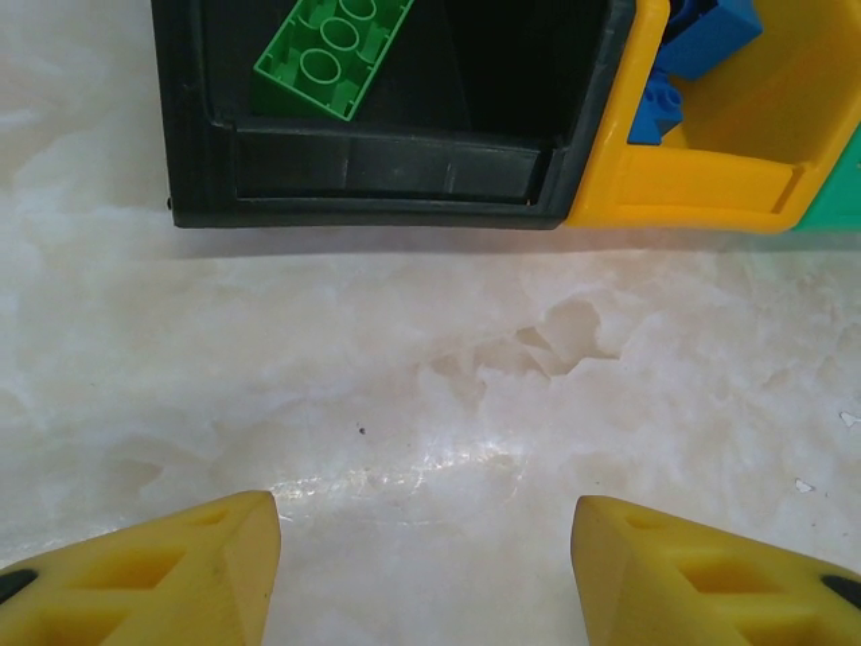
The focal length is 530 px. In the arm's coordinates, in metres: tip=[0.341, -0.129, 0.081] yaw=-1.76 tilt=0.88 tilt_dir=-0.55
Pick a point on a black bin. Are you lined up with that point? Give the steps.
Black bin: pixel (390, 162)
Where the gripper would land if it went straight down: (333, 520)
Gap right in the image ≈ 0.000 m
Gap up in the image ≈ 0.095 m
Image right, in the arm's axes = (cos(yaw), sin(yaw)) = (cos(-1.76), sin(-1.76)) = (-0.188, -0.982)
Image up, in the arm's axes = (-sin(yaw), cos(yaw)) = (0.982, -0.188)
Move = gap right · image right + gap up · image up = 0.000 · (-0.188, -0.982) + 0.095 · (0.982, -0.188) = (0.093, -0.018) m
New position = tip + move = (0.341, -0.129) + (0.093, -0.018) = (0.434, -0.147) m
Distance to move = √(0.093² + (-0.018)²) = 0.095 m
Lined up (within 0.02 m)? 0.095 ≥ 0.02, so no
